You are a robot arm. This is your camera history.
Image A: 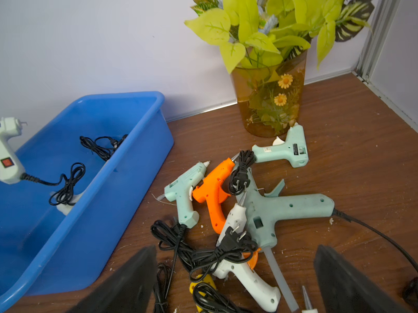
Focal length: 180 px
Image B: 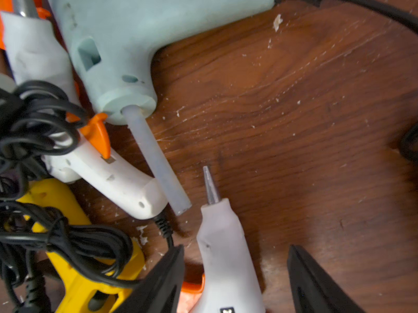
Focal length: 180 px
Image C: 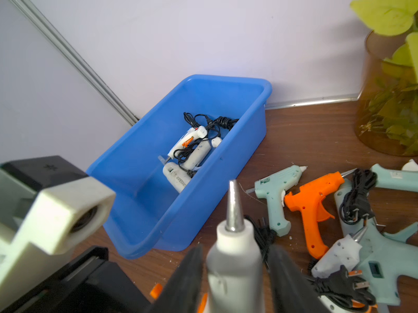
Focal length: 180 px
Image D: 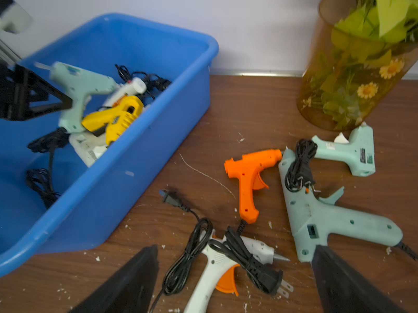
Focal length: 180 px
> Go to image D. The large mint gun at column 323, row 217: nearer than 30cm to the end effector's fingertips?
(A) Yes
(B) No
(A) Yes
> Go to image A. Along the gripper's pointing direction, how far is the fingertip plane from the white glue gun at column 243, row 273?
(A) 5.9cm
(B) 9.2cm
(B) 9.2cm
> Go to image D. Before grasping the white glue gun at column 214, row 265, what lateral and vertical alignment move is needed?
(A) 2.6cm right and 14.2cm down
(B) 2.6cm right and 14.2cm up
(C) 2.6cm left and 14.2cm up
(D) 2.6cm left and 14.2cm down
(D) 2.6cm left and 14.2cm down
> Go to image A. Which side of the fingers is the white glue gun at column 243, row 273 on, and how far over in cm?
1.4cm right
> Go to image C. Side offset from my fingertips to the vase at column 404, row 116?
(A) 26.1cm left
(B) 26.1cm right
(B) 26.1cm right
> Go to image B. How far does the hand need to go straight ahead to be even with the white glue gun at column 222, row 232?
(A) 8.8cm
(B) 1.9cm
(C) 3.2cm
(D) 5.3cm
(B) 1.9cm
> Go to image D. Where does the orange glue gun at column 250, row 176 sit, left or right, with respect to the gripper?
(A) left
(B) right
(B) right
